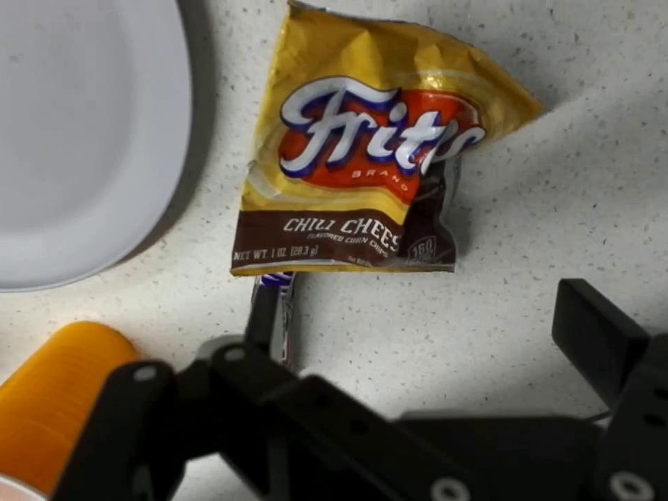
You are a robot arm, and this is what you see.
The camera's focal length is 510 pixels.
How far off is point x=276, y=106 from whoever took this picture? A rough figure will do. Don't use digits.

Nineteen centimetres.

In this picture, how far from the camera is point x=282, y=279? A rough figure will do. Don't use digits.

Twenty-six centimetres.

I'd like to know which is nearer the camera: point x=241, y=39 or point x=122, y=225.

Point x=241, y=39.

Checking: how far is point x=564, y=198 from my camera right now? A rough figure will do. Don't use digits.

Twenty-seven centimetres.

What's the distance from my viewpoint to point x=63, y=193? A rough figure will do. Don't use digits.

Twenty-seven centimetres.

need distance point x=241, y=39 to point x=553, y=60
A rough figure will do. Don't use digits.

Fourteen centimetres.

